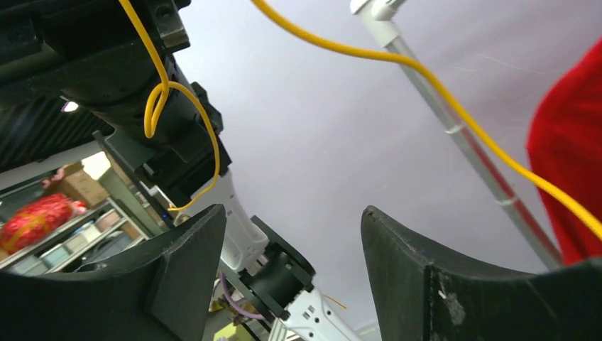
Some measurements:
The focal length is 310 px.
sideways alignment to the red garment at pixel (565, 136) (m; use signs: + is right)	0.227
the red garment at pixel (565, 136) depth (m)	0.253
